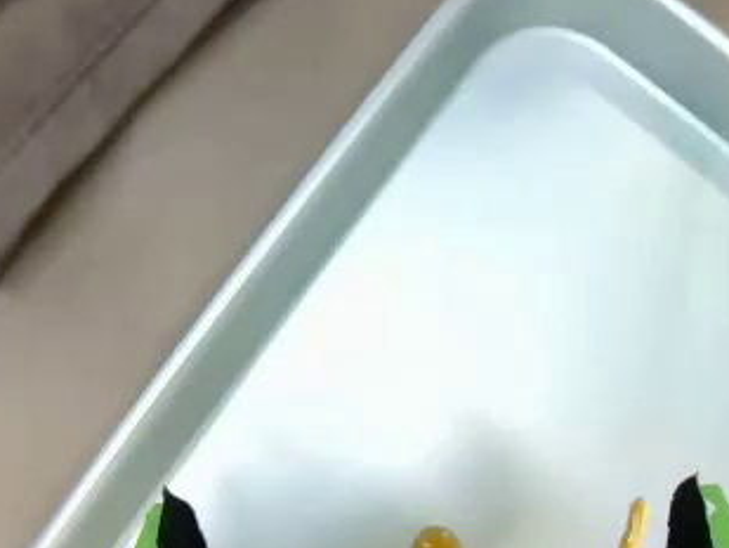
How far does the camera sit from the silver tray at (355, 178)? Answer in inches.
About 9.5 inches from the camera.
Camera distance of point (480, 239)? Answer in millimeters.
Roughly 259 millimeters from the viewpoint.
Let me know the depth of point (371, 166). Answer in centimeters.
It's about 24.7 centimeters away.
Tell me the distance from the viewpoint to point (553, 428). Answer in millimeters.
253 millimeters or so.
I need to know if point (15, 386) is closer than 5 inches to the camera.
nope
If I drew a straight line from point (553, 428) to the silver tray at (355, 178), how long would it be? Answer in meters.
I'd say 0.095 meters.
